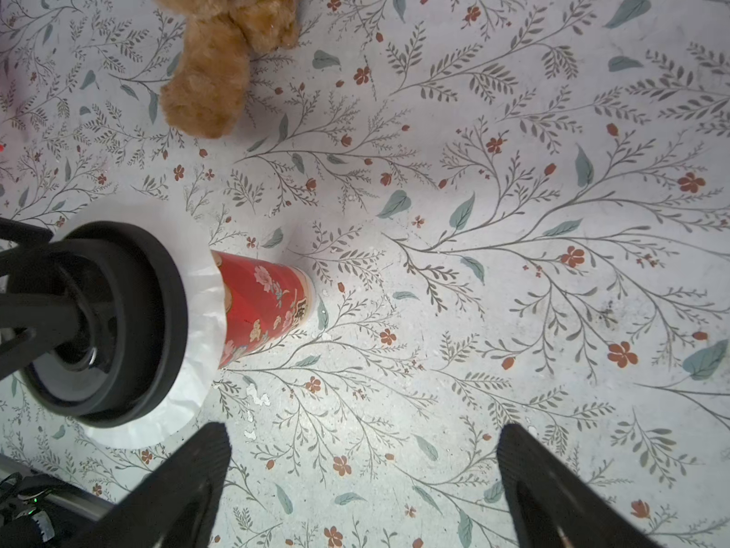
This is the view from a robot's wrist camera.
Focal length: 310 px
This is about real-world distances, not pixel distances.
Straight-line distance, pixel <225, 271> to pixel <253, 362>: 174 mm.
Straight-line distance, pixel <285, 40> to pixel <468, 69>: 187 mm.
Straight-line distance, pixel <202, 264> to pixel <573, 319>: 268 mm.
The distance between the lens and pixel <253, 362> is 328 mm.
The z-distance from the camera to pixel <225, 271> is 184 mm.
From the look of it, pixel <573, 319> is 247 mm from the camera.
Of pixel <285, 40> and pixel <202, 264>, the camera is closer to pixel <202, 264>.
